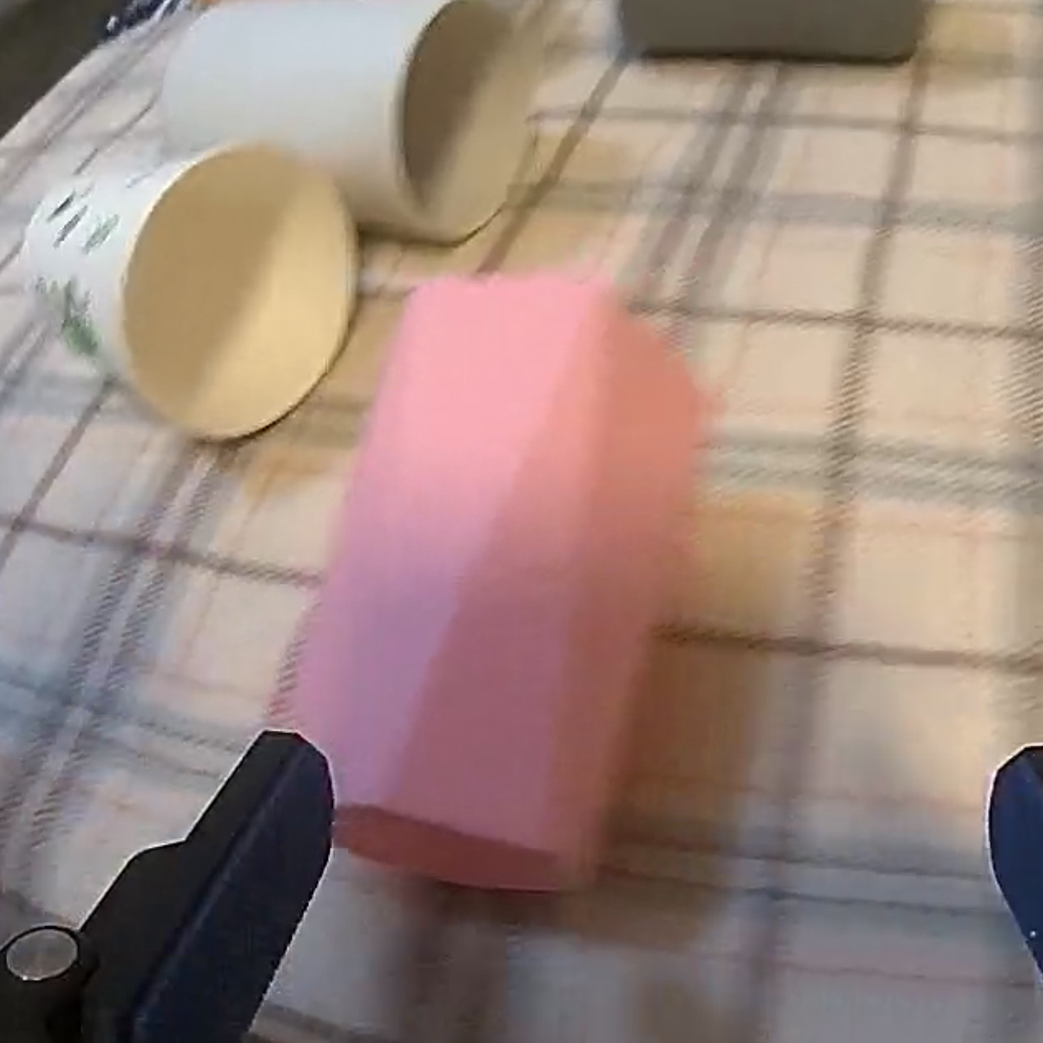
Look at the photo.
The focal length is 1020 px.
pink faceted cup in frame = Yes
